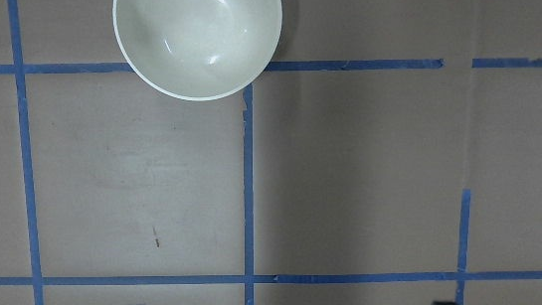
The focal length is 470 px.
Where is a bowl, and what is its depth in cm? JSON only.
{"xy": [198, 12], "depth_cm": 47.9}
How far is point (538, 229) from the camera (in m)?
0.528
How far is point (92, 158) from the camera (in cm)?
51.3
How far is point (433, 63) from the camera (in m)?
0.486
